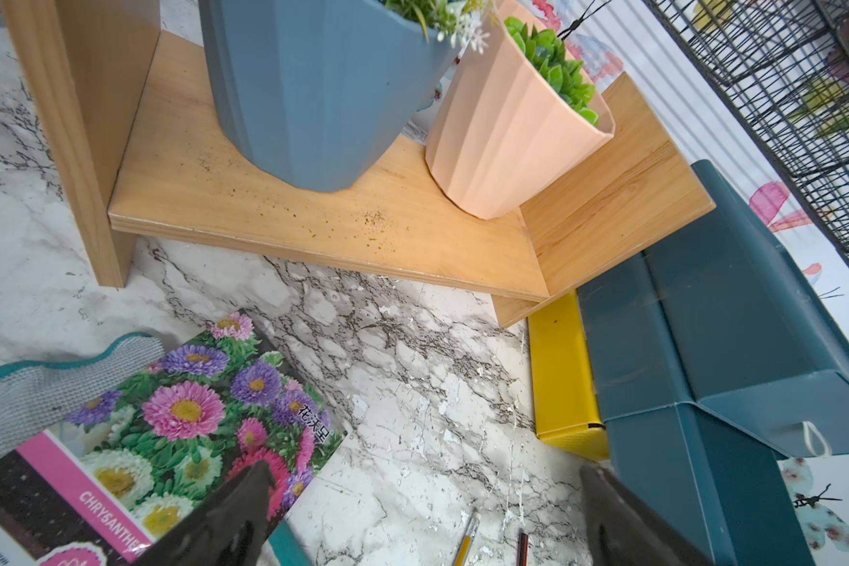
Please estimate how far the seed packet located at 179,418 lies ahead of the gripper tips along its pointing axis. [m] Digits only.
0.069

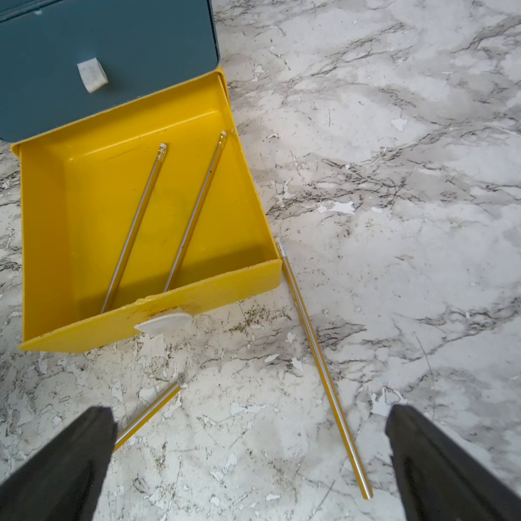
Please estimate how far the loose gold pencil located at 324,370 lies ahead of the gripper tips along its pointing axis. [m] Digits only.
0.104

